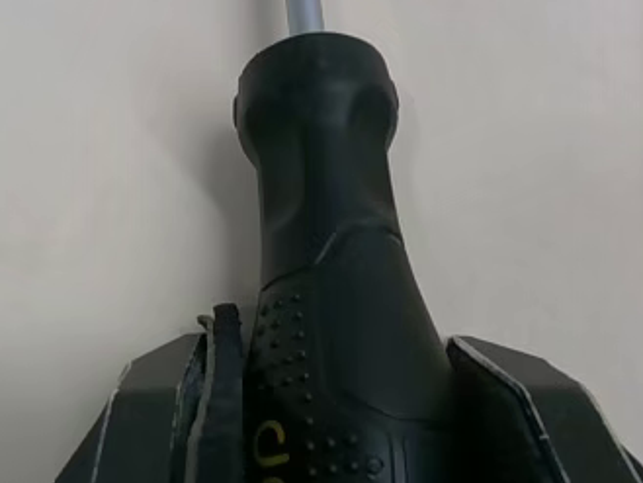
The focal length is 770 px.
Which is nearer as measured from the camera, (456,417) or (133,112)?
(456,417)

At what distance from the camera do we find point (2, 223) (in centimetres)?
11.0

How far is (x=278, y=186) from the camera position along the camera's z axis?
0.321 feet

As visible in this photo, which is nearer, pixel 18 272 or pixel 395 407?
pixel 395 407

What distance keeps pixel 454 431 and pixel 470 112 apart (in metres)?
0.061

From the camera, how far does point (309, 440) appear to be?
0.076 metres

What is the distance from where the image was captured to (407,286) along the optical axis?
0.290ft

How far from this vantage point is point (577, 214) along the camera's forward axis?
0.379 ft

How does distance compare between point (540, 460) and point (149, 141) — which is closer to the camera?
point (540, 460)

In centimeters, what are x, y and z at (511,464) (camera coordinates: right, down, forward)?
(1.7, 2.0, 6.9)

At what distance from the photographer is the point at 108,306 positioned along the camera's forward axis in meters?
0.105

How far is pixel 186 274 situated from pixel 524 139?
0.183ft

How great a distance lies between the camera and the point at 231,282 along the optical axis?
0.350 ft

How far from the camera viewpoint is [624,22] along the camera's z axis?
130mm

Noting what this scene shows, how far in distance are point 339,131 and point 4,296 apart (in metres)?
0.051

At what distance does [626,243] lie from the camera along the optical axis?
11.3 centimetres

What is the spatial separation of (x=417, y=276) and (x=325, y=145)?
2.6 cm

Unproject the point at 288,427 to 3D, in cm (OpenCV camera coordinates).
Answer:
(-0.3, 1.9, 7.8)

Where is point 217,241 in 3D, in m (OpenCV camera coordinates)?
(-0.015, 0.000, 0.110)

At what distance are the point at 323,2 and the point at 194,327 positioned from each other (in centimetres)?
6.0

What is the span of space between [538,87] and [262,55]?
4.6 cm
